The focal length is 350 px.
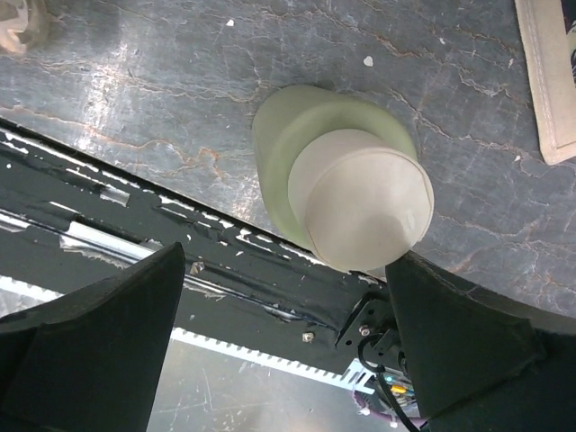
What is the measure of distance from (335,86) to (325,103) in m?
0.112

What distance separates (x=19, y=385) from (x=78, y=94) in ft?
0.737

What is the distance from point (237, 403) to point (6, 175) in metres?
0.291

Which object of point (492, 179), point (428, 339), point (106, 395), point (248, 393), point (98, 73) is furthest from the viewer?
point (248, 393)

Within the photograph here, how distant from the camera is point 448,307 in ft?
0.308

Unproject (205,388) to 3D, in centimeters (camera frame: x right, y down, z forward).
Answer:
(-8.2, 17.1, 34.8)

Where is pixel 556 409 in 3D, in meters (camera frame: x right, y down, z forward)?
(0.047, 0.034, 0.061)

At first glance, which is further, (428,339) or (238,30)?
(238,30)

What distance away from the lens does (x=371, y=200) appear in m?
0.117

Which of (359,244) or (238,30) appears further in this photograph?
(238,30)

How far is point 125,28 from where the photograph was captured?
0.720ft

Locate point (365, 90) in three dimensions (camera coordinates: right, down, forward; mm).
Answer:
(57, -92, 255)

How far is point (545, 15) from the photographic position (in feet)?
0.822

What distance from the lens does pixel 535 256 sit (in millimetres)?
342

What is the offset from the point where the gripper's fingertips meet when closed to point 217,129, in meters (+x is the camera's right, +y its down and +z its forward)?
(-0.049, -0.080, 0.103)

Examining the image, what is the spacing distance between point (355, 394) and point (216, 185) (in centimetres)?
27.9

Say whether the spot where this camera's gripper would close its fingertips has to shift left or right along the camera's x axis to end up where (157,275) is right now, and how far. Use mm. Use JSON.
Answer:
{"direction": "left", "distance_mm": 42}

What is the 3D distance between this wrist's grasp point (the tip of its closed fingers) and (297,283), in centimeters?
17.1

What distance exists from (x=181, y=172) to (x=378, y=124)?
16.7cm

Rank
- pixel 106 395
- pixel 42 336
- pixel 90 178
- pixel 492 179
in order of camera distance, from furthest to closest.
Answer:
pixel 492 179
pixel 90 178
pixel 106 395
pixel 42 336

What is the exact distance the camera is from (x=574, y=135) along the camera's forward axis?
29.2 centimetres

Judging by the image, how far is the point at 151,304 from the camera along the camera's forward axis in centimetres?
11.4

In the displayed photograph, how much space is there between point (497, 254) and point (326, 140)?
0.284 m

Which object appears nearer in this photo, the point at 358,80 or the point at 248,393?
the point at 358,80

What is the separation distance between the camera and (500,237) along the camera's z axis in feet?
1.072

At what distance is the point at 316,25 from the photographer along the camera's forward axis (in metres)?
0.234

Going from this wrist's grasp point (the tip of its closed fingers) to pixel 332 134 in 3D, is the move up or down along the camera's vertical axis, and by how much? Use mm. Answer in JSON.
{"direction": "up", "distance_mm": 48}
